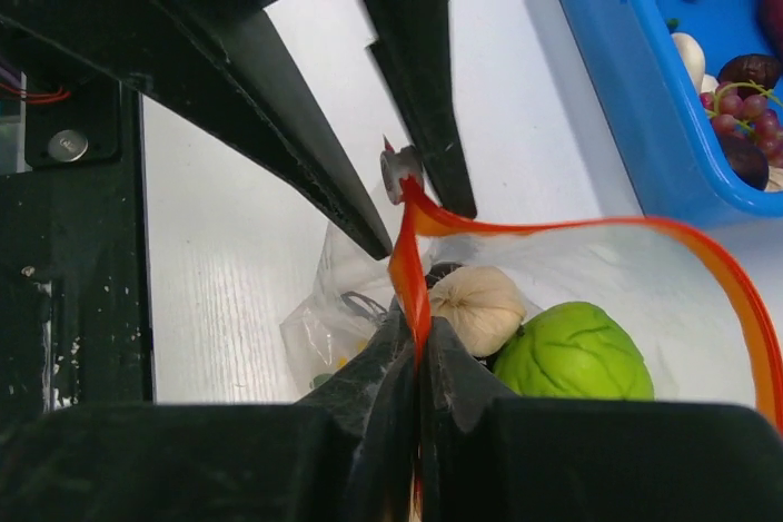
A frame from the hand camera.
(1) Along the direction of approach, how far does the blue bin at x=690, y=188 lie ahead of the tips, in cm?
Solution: Approximately 18.8 centimetres
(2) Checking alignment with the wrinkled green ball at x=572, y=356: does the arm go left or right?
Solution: Right
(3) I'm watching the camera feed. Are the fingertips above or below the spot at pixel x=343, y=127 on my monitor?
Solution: Below
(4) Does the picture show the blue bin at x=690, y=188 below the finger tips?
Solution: No
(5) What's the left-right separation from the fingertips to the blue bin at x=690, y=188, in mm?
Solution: Right 198 millimetres
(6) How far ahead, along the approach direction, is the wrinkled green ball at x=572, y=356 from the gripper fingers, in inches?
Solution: Approximately 0.8 inches
